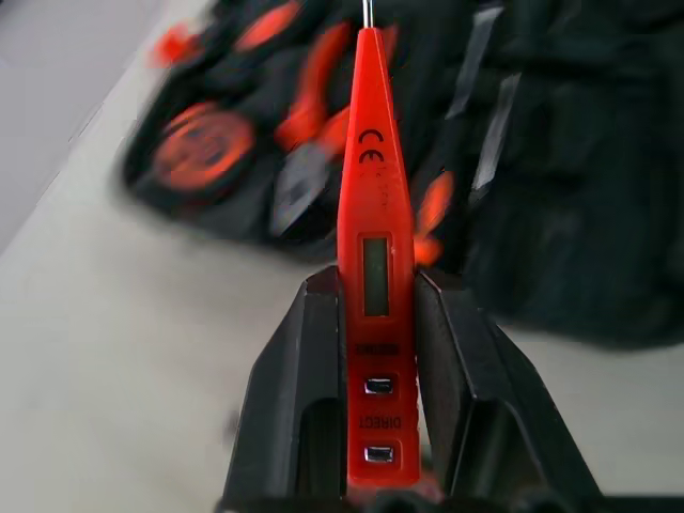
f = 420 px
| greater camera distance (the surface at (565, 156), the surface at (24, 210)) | The surface at (24, 210). |
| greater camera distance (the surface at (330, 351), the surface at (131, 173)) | The surface at (131, 173). |
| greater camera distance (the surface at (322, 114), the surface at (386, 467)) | The surface at (322, 114). |
